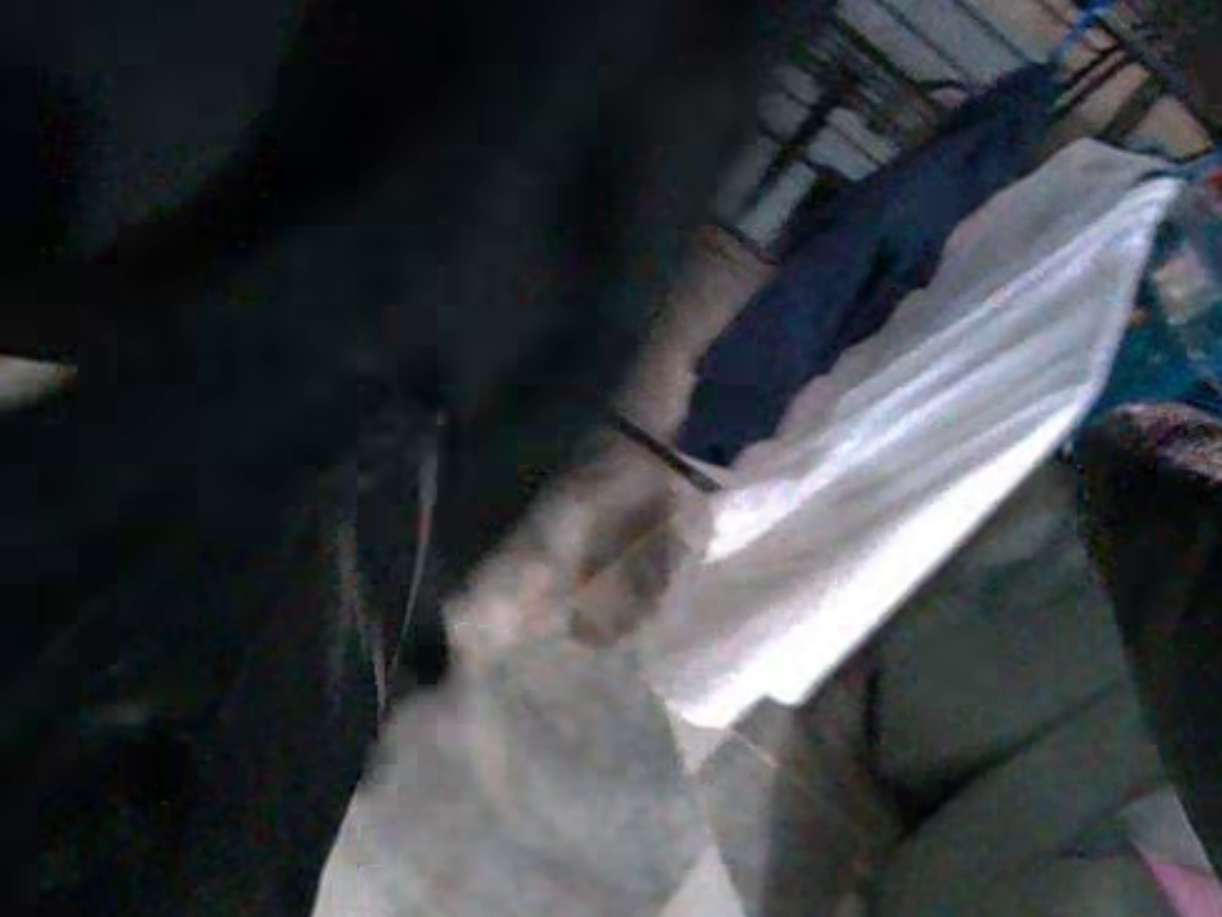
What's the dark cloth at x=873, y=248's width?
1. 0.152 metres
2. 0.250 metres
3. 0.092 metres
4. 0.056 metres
3. 0.092 metres
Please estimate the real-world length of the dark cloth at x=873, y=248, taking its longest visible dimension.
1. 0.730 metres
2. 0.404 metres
2. 0.404 metres
